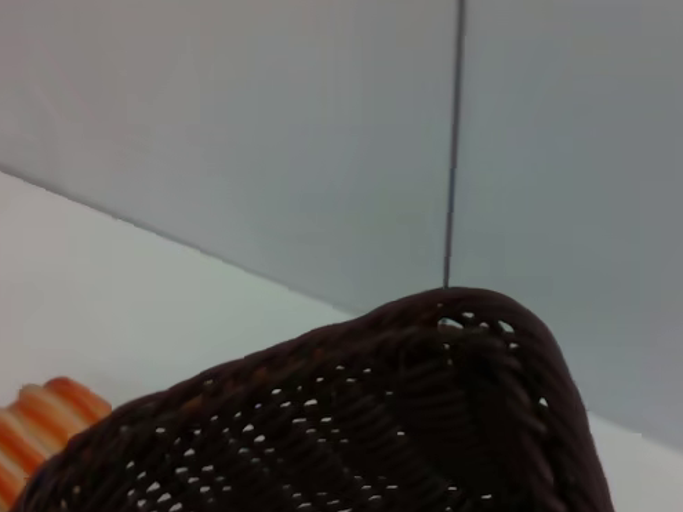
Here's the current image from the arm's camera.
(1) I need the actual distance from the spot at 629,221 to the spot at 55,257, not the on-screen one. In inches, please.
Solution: They're about 15.5 inches apart.
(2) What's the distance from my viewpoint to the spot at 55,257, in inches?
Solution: It's 23.3 inches away.
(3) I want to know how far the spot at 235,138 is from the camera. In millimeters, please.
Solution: Estimated at 480 millimeters.
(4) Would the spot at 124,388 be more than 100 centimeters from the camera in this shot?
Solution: nope
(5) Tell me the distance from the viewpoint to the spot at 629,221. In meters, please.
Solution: Somewhere near 0.367 meters.
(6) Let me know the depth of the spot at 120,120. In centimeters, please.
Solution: 53.2 centimeters, roughly.
